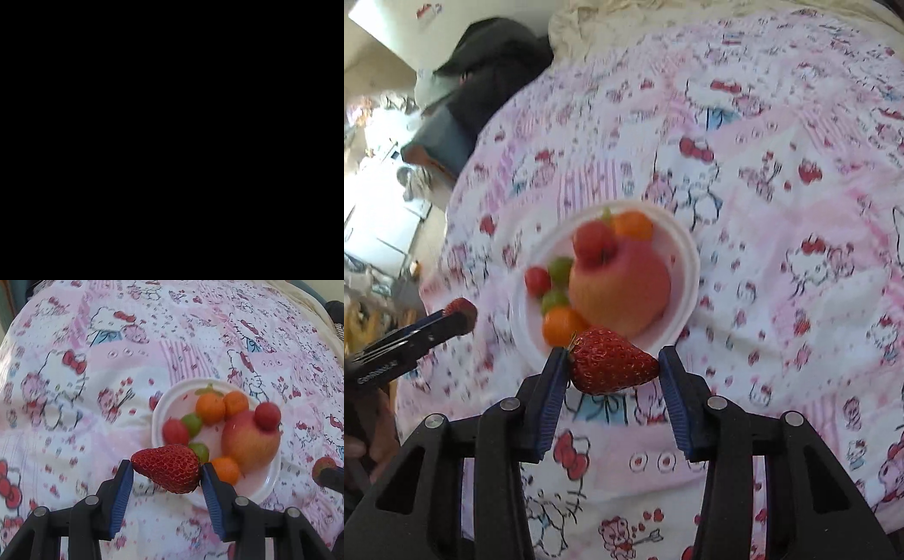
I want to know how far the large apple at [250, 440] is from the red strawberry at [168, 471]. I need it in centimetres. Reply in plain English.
Roughly 12.3 centimetres.
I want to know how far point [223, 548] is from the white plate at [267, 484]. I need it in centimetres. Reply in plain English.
Roughly 10.5 centimetres.
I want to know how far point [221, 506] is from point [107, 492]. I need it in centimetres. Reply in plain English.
Roughly 5.6 centimetres.
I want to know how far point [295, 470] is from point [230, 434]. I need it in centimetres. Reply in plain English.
Roughly 15.7 centimetres.
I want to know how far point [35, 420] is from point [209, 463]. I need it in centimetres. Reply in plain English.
Roughly 20.7 centimetres.
